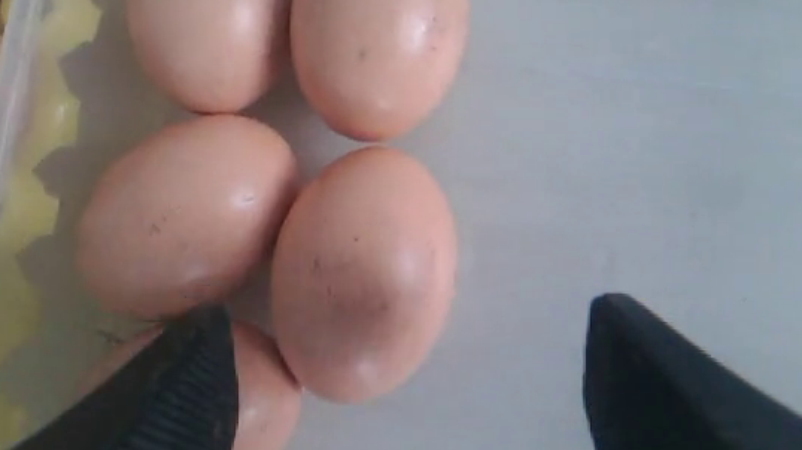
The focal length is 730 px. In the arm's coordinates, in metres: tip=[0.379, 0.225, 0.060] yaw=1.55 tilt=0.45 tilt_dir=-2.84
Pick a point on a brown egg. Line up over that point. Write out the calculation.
Brown egg: pixel (365, 249)
Going straight down, the gripper lands at: (428, 319)
Gap right in the picture ≈ -0.013 m
Gap up in the picture ≈ 0.015 m
Picture right, in the arm's axes = (cos(yaw), sin(yaw)) = (cos(1.55), sin(1.55)) = (0.021, 1.000)
Picture up, in the arm's axes = (-sin(yaw), cos(yaw)) = (-1.000, 0.021)
Move = gap right * picture right + gap up * picture up = -0.013 * (0.021, 1.000) + 0.015 * (-1.000, 0.021) = (-0.015, -0.013) m
Target = tip + move = (0.379, 0.225) + (-0.015, -0.013) = (0.364, 0.212) m
Length of the move = sqrt((-0.015)^2 + (-0.013)^2) = 0.01985 m
Lined up to begin with (within 0.02 m)? 0.01985 < 0.02, so yes
